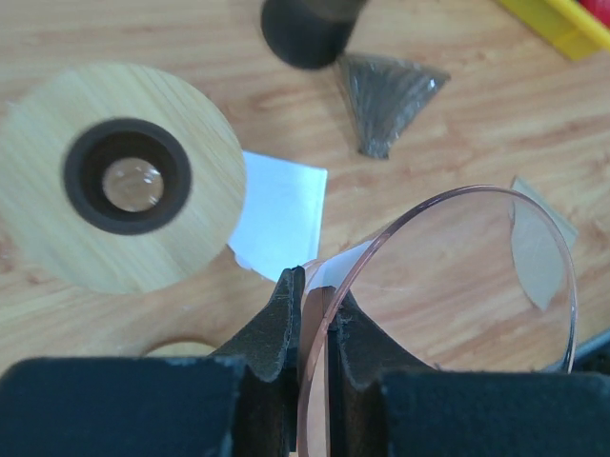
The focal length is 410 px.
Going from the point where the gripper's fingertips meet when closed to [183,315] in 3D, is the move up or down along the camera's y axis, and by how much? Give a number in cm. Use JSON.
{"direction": "down", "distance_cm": 5.5}

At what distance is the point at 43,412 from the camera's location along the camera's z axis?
0.101 ft

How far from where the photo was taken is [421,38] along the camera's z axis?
45.6 cm

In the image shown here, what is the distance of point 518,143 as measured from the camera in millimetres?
485

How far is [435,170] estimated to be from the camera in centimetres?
44.4

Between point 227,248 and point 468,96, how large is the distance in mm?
324

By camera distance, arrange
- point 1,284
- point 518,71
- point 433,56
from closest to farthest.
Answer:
point 1,284 → point 433,56 → point 518,71

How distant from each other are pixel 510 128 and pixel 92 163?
0.454 metres

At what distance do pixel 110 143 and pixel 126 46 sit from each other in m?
0.191

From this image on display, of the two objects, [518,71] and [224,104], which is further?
[518,71]

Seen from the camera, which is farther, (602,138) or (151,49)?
(602,138)

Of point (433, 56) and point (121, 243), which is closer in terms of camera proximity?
point (121, 243)

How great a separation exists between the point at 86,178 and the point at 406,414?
0.218 meters

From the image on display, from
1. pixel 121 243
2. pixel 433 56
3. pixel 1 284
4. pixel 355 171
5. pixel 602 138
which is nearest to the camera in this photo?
pixel 121 243

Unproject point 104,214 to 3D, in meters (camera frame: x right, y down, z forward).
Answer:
(-0.100, -0.007, 0.207)

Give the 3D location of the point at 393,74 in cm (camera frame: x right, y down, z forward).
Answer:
(7.5, -13.0, 34.7)

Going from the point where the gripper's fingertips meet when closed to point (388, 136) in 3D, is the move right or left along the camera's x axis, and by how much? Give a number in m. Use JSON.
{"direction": "right", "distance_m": 0.075}

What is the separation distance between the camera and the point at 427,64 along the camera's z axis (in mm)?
455

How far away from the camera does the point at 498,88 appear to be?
0.484m

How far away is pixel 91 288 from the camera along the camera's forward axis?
0.202 m

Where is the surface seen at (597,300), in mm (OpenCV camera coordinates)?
(367, 90, 499)

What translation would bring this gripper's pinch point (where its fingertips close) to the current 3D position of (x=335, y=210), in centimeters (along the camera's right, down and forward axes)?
(2.7, -3.6, 25.4)

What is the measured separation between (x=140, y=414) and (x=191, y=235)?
19.4 centimetres

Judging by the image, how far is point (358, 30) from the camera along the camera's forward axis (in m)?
0.432

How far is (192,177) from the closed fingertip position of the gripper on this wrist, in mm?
107

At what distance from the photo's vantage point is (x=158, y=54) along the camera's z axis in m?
0.366

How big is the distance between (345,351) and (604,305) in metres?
0.569
